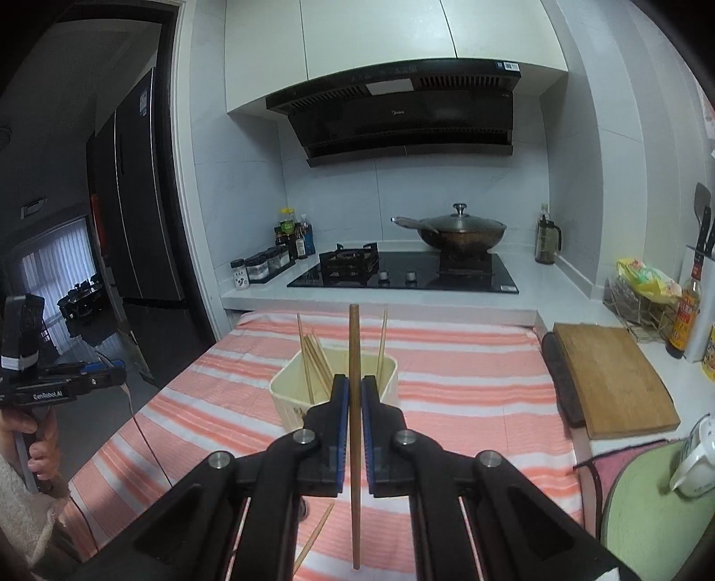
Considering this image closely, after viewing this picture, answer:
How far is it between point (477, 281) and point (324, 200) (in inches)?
33.15

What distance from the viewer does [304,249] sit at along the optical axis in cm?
128.8

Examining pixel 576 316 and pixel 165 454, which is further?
pixel 576 316

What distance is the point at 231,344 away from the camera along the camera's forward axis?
73.3cm

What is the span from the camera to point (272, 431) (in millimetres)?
438

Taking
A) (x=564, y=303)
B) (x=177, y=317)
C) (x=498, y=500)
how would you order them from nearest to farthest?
(x=498, y=500), (x=564, y=303), (x=177, y=317)

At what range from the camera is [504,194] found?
980 millimetres

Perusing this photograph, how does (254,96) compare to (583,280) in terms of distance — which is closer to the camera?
(583,280)

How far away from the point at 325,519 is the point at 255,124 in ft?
4.58

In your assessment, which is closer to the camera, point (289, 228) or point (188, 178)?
point (188, 178)

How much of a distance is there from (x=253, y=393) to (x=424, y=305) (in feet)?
1.53

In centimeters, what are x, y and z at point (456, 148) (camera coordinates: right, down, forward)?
(41.8, -64.8, 91.6)

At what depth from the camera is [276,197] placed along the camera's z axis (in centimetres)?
123.6

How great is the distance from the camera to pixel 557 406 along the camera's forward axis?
1.202 ft

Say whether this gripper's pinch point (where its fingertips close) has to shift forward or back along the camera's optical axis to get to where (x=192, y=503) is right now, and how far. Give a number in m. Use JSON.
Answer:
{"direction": "back", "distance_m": 0.085}

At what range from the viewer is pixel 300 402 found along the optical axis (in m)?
0.33

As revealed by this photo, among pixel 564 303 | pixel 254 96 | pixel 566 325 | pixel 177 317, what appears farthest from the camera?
pixel 177 317

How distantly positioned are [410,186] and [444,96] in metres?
0.45

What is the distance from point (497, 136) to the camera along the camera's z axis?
808mm

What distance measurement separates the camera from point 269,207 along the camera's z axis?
118.7 centimetres

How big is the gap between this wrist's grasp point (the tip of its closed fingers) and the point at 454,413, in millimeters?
372

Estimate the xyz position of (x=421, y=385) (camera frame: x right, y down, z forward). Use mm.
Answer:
(133, 147, 503)

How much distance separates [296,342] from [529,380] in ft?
1.86

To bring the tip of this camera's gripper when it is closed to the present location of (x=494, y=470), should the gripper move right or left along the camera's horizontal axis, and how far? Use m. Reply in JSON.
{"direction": "right", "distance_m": 0.035}

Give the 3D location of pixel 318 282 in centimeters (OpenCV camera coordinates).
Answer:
(-11.6, -9.2, 93.9)

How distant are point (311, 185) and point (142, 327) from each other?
4.088 ft

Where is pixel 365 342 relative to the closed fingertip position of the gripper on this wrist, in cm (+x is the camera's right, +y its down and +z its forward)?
(3.0, 4.5, 53.8)
